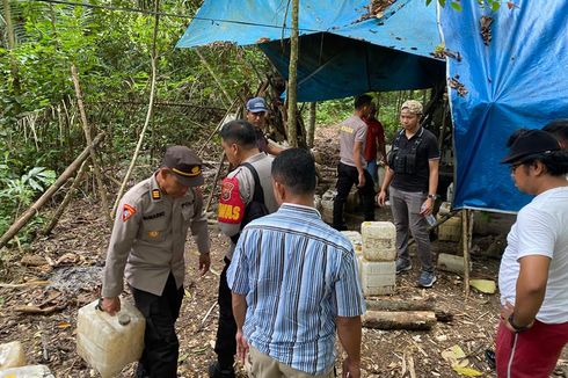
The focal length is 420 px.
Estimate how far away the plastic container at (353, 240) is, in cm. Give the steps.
Endpoints: (344, 230), (361, 253)
Actual size: about 33.8 cm
Apparent size = sqrt((361 - 344)^2 + (253 - 230)^2) = 29 px
Depth = focal length * actual size / apparent size = 420 * 33.8 / 29 = 489.5 cm
